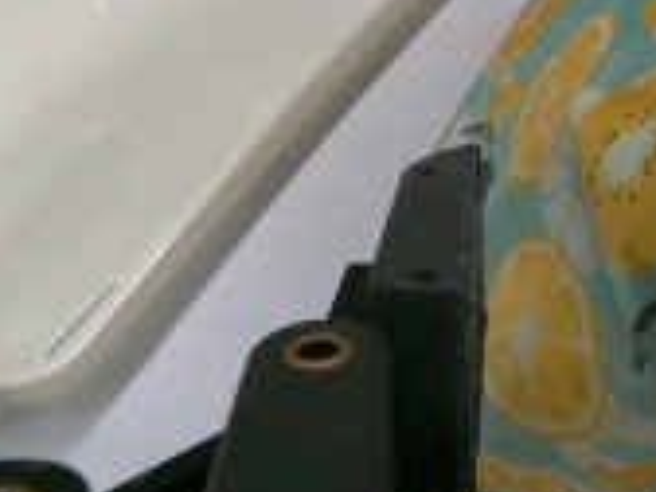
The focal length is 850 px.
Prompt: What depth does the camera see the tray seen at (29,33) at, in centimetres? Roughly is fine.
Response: 37 centimetres.

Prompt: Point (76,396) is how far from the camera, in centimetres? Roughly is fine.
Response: 31 centimetres.

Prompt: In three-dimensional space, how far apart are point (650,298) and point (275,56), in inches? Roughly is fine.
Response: 10 inches.

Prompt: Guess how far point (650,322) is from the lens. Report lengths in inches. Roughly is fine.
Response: 6 inches.

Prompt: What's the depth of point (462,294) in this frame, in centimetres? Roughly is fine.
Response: 8 centimetres.

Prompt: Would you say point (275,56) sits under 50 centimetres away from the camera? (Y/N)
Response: Y.

